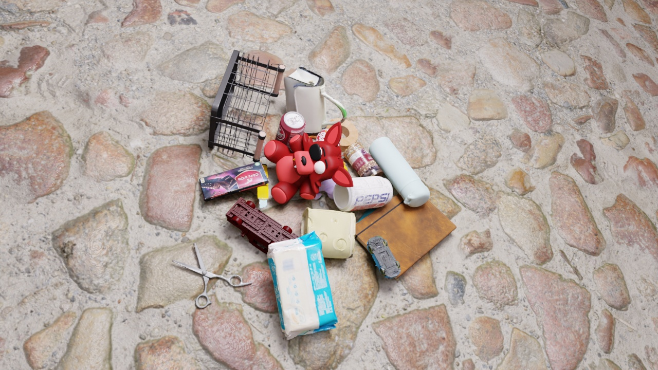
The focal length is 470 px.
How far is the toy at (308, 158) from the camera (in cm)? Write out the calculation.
Opposite edges: (271, 196), (350, 175)
True span across the line of sight ≈ 19.1 cm
Apparent span = √((350 − 271)² + (196 − 175)²) = 82 px
Distance = focal length × true span / apparent span = 470 × 19.1 / 82 = 109.5 cm
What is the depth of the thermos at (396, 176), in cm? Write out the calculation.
Opposite edges: (373, 141), (423, 204)
True span across the line of sight ≈ 21.1 cm
Apparent span = √((423 − 373)² + (204 − 141)²) = 80 px
Distance = focal length × true span / apparent span = 470 × 21.1 / 80 = 124.0 cm
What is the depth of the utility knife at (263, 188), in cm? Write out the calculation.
Opposite edges: (262, 165), (264, 208)
True span across the line of sight ≈ 10.2 cm
Apparent span = √((264 − 262)² + (208 − 165)²) = 43 px
Distance = focal length × true span / apparent span = 470 × 10.2 / 43 = 111.5 cm
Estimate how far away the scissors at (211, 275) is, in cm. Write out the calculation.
Opposite edges: (176, 260), (202, 309)
True span across the line of sight ≈ 11.7 cm
Apparent span = √((202 − 176)² + (309 − 260)²) = 55 px
Distance = focal length × true span / apparent span = 470 × 11.7 / 55 = 100.0 cm
